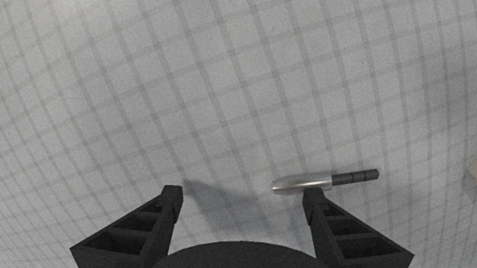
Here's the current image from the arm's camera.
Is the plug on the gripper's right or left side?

The side of the gripper that the plug is on is the right.

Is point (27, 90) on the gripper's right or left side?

The side of the gripper that point (27, 90) is on is the left.

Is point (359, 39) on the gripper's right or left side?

The side of the gripper that point (359, 39) is on is the right.

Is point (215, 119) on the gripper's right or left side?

The side of the gripper that point (215, 119) is on is the left.

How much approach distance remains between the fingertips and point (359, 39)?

Projected onto the approach axis, the distance from the fingertips to point (359, 39) comes to 1.2cm.

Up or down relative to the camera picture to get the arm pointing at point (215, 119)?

To be aimed dead at point (215, 119), I should move in my camera view up.

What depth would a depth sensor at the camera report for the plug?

The estimated depth of the plug from the camera is 14.8cm.

